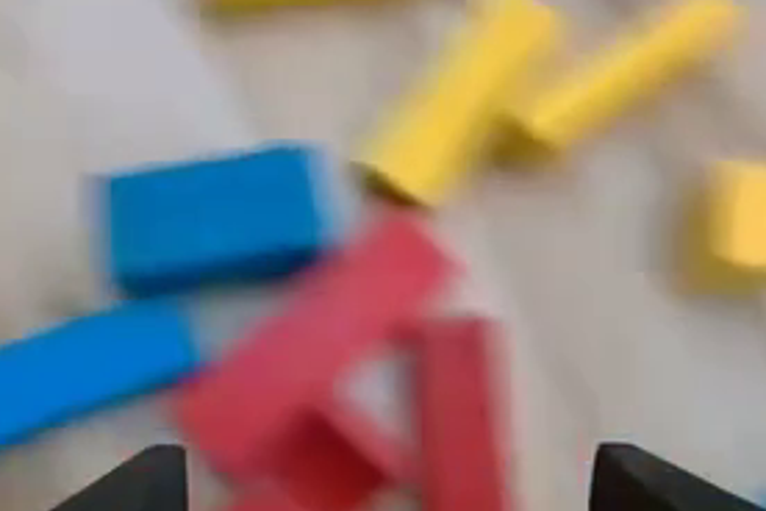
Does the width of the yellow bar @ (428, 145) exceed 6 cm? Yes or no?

no

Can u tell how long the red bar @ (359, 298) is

roughly 8.8 cm

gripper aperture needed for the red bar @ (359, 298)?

roughly 2.4 cm

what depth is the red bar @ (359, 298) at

roughly 25.7 cm

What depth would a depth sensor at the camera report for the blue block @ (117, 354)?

roughly 25.0 cm

